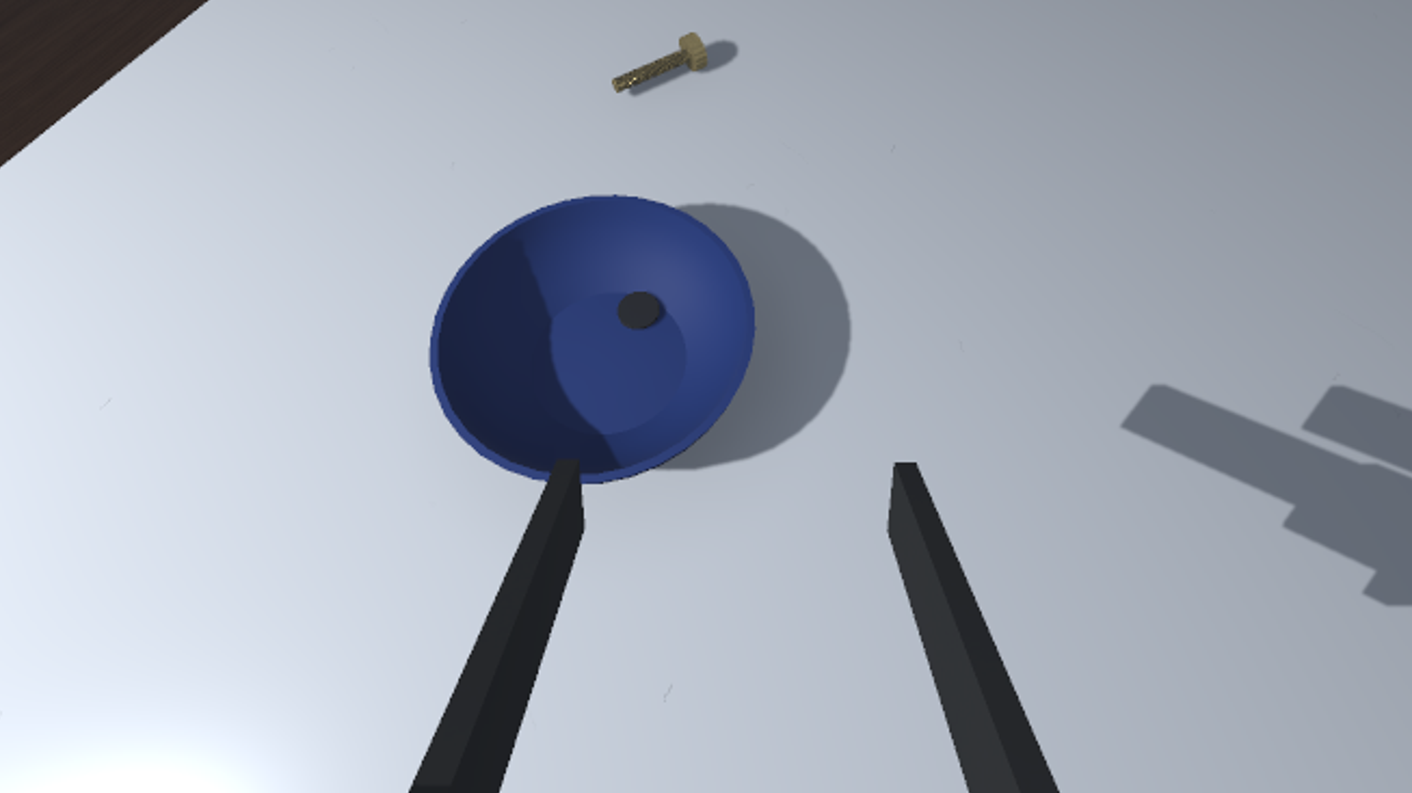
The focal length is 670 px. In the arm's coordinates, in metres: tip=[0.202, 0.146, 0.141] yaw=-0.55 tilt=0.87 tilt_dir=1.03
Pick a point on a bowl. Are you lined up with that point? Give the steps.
Bowl: at (569, 346)
Spot straight below the gripper: (738, 591)
Error right in the picture ≈ -0.072 m
Error up in the picture ≈ 0.095 m
Picture right, in the arm's axes = (cos(yaw), sin(yaw)) = (cos(-0.55), sin(-0.55)) = (0.853, -0.523)
Picture up, in the arm's axes = (-sin(yaw), cos(yaw)) = (0.523, 0.853)
Move = error right · picture right + error up · picture up = -0.072 · (0.853, -0.523) + 0.095 · (0.523, 0.853) = (-0.012, 0.119) m
Target = tip + move = (0.202, 0.146) + (-0.012, 0.119) = (0.190, 0.265) m
Length of the move = √((-0.012)² + 0.119²) = 0.120 m
Lined up (within 0.02 m)? 0.120 ≥ 0.02, so no
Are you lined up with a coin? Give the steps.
Coin: at (638, 310)
Spot straight below the gripper: (738, 591)
Error right in the picture ≈ -0.045 m
Error up in the picture ≈ 0.111 m
Picture right, in the arm's axes = (cos(yaw), sin(yaw)) = (cos(-0.55), sin(-0.55)) = (0.853, -0.523)
Picture up, in the arm's axes = (-sin(yaw), cos(yaw)) = (0.523, 0.853)
Move = error right · picture right + error up · picture up = -0.045 · (0.853, -0.523) + 0.111 · (0.523, 0.853) = (0.020, 0.118) m
Target = tip + move = (0.202, 0.146) + (0.020, 0.118) = (0.222, 0.264) m
Length of the move = √(0.020² + 0.118²) = 0.120 m
Lined up (within 0.02 m)? 0.120 ≥ 0.02, so no
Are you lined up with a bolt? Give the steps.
Bolt: at (684, 57)
Spot straight below the gripper: (738, 591)
Error right in the picture ≈ -0.031 m
Error up in the picture ≈ 0.265 m
Picture right, in the arm's axes = (cos(yaw), sin(yaw)) = (cos(-0.55), sin(-0.55)) = (0.853, -0.523)
Picture up, in the arm's axes = (-sin(yaw), cos(yaw)) = (0.523, 0.853)
Move = error right · picture right + error up · picture up = -0.031 · (0.853, -0.523) + 0.265 · (0.523, 0.853) = (0.112, 0.242) m
Target = tip + move = (0.202, 0.146) + (0.112, 0.242) = (0.314, 0.388) m
Length of the move = √(0.112² + 0.242²) = 0.267 m
Lined up (within 0.02 m)? 0.267 ≥ 0.02, so no
